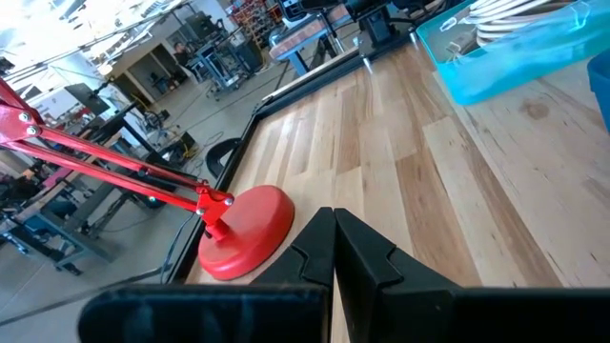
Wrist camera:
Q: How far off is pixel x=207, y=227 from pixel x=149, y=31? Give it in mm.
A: Around 5205 millimetres.
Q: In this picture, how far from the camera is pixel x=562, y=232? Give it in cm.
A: Around 22.2 centimetres.
